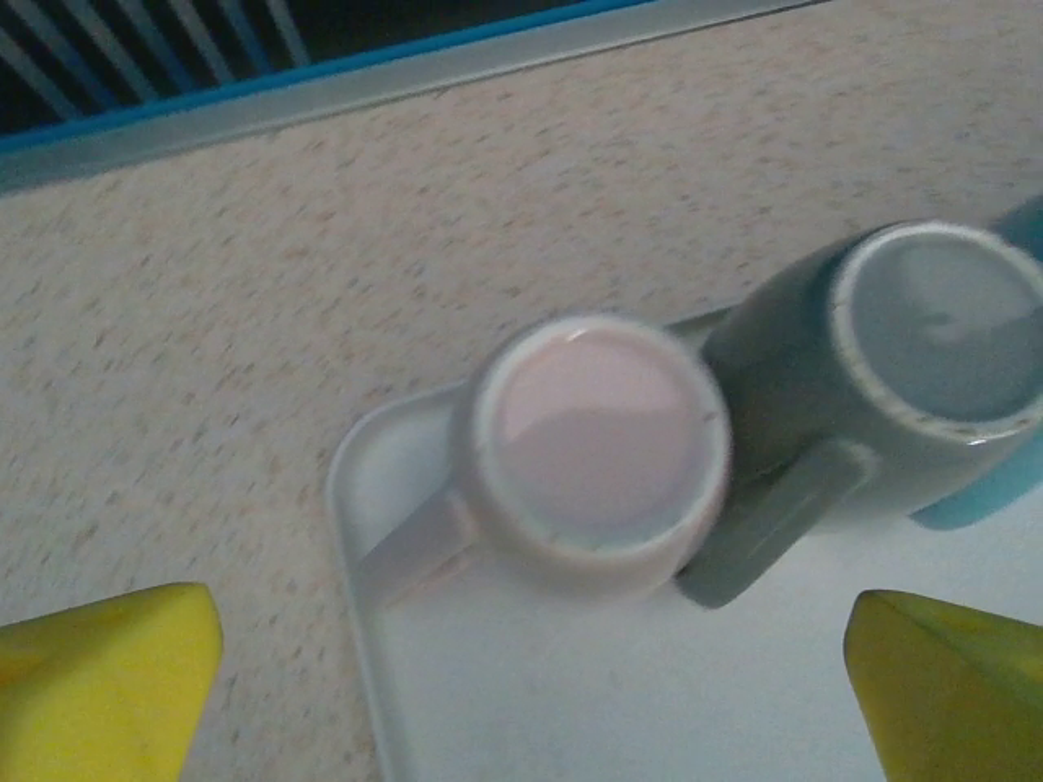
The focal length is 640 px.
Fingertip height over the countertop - 13.4 centimeters
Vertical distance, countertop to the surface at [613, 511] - 10.4 centimeters
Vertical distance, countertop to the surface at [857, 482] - 8.7 centimeters
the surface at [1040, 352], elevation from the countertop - 10.3 centimeters
